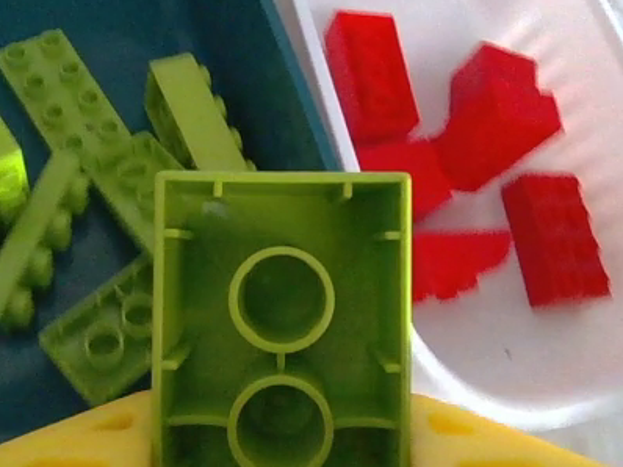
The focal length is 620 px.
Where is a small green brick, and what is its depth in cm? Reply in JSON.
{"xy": [60, 196], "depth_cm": 21.9}
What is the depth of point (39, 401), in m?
0.217
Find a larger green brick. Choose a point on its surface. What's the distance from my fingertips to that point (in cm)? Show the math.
Where the fingertips would meet: at (279, 427), depth ≈ 9.4 cm
Larger green brick: at (282, 271), depth ≈ 8.5 cm
Ahead = object depth − fingertip depth = 8.5 − 9.4 = -0.9 cm
Right of the fingertips ≈ 0.0 cm
Down from the fingertips ≈ -2.5 cm
Total distance = √(ahead² + right² + down²) = √((-0.9)² + 0.0² + (-2.5)²) = 2.7 cm
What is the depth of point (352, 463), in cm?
8.2
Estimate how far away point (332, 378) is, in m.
0.085
